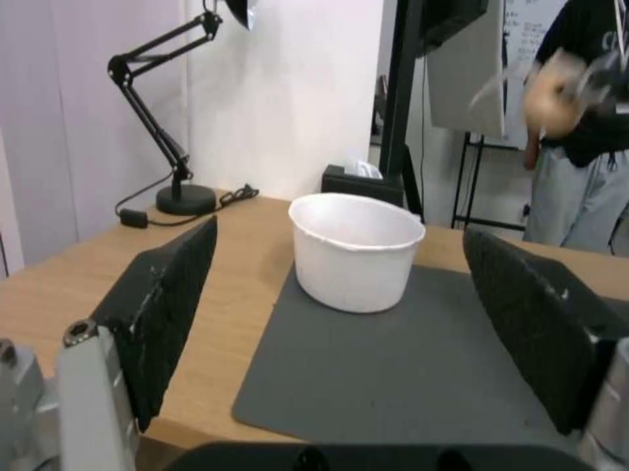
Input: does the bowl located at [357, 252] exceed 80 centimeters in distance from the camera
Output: Nope.
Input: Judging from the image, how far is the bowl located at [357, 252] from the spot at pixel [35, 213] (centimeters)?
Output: 101.4
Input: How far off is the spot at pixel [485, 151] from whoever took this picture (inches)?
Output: 107.2
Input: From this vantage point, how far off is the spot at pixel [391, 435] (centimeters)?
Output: 32.3
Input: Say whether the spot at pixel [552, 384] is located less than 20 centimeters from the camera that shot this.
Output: Yep.
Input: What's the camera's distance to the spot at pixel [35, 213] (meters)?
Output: 0.931
